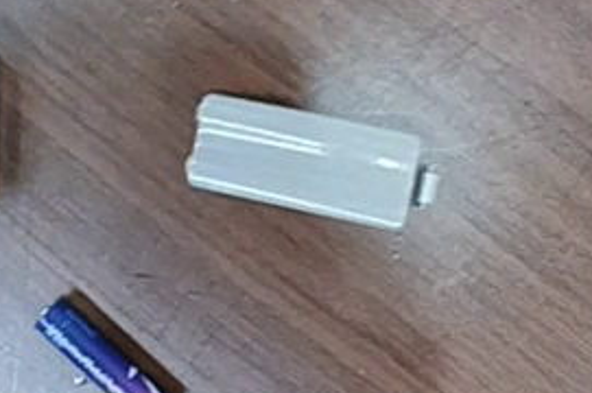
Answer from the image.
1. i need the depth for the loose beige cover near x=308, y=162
18 centimeters
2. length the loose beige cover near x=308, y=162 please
6 centimeters
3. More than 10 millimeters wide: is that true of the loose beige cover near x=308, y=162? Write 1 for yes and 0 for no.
1
